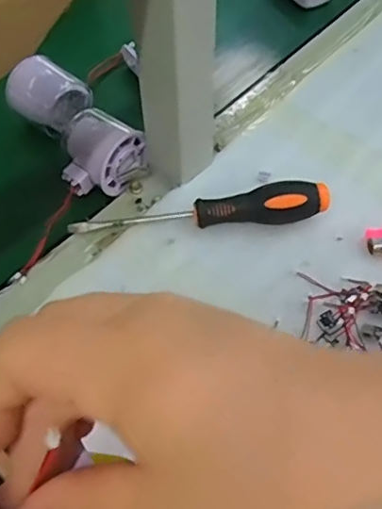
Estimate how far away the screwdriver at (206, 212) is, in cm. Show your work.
Opposite edges: (79, 222), (326, 210)
Real size across the view ~ 19.2 cm
Apparent size = sqrt((326 - 79)**2 + (222 - 210)**2) = 247 px
Focal length ~ 550 px
Depth = focal length * real size / apparent size = 550 * 19.2 / 247 = 42.8 cm
